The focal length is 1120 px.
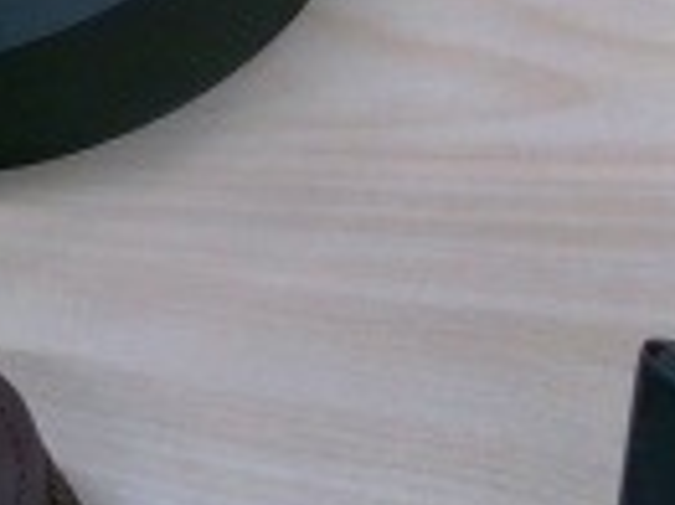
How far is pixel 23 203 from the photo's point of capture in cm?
22.0

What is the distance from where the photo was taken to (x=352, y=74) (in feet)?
0.749

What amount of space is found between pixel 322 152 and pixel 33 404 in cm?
7.2

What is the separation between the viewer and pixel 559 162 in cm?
20.6

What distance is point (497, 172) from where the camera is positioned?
20.7cm

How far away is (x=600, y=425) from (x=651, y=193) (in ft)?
0.151

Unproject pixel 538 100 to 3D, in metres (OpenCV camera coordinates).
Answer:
(0.036, -0.027, 0.216)

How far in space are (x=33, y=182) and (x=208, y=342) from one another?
0.058 meters

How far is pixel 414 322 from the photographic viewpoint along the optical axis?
7.45 inches

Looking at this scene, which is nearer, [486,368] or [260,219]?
[486,368]

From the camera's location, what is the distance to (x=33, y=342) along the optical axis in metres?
0.197

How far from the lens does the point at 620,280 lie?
189 mm

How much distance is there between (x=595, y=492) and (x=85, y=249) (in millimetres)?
101

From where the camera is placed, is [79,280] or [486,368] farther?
[79,280]

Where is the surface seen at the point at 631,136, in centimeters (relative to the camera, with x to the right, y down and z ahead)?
(5.0, -2.0, 20.7)

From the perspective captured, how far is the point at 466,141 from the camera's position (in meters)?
0.213

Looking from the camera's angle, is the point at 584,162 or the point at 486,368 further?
the point at 584,162

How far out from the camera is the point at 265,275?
7.87 inches

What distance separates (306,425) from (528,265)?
1.81 inches

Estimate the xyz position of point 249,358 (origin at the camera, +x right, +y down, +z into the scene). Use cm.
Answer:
(-1.5, 1.8, 18.9)
